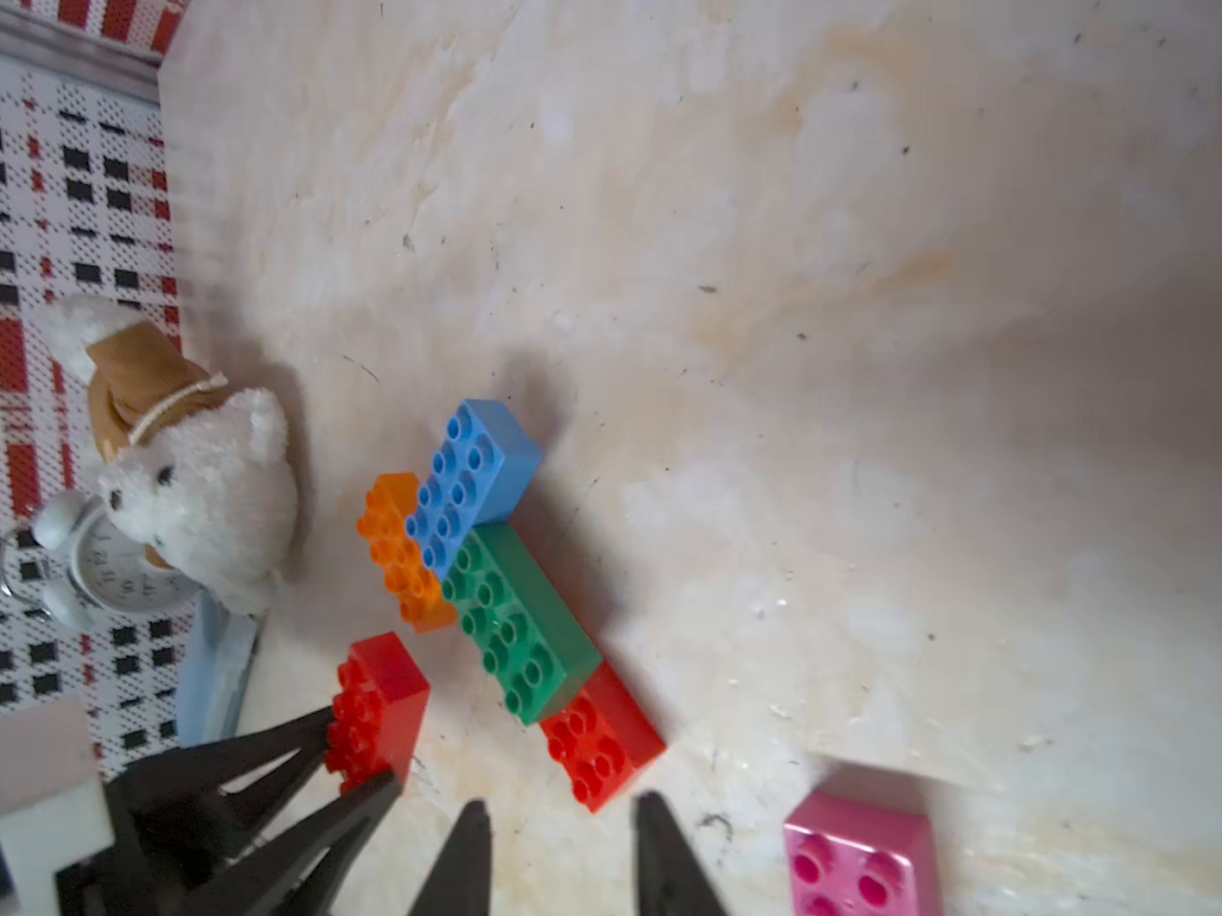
Query: The white twin-bell alarm clock would fall on which page of a book spread, left or right, if the image is printed mirrored?
Result: right
Query: Taking the top-left corner as the origin, which would have the maximum y pixel coordinate, the pink square brick near column 859, row 851 or the green studded oblong brick near column 542, row 657?
Result: the pink square brick
Query: After rotating this photo by 180 degrees, is the pink square brick near column 859, row 851 to the right or left of the white twin-bell alarm clock?
Result: left
Query: Suppose the image is mirrored top-to-bottom; is the small orange studded brick near column 392, row 499 then positioned lower in it than the pink square brick near column 859, row 851?
Result: yes
Query: With only the camera's flash lighting them and equally reflective surfaces, which should I tell someone will look brighter, the pink square brick near column 859, row 851 or the white twin-bell alarm clock?
Result: the pink square brick
Query: If I want to set a napkin beside the pink square brick near column 859, row 851 on the side facing the blue studded oblong brick near column 485, row 462, which side of the pink square brick near column 859, row 851 is that in the image, right or left?
Result: left
